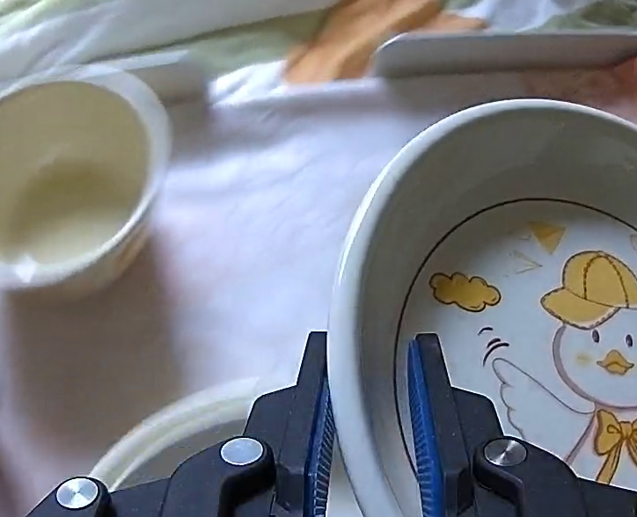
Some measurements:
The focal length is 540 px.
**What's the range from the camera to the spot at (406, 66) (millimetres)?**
Looks like 325 millimetres.

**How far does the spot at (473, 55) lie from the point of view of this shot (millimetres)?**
The spot at (473, 55) sits about 333 millimetres away.

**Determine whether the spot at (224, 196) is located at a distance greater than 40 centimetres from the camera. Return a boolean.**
false

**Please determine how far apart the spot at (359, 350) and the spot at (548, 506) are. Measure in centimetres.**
~5.0 centimetres

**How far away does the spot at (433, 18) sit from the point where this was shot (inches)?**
It's roughly 25.1 inches from the lens.

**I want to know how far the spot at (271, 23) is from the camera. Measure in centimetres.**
Roughly 60.1 centimetres.

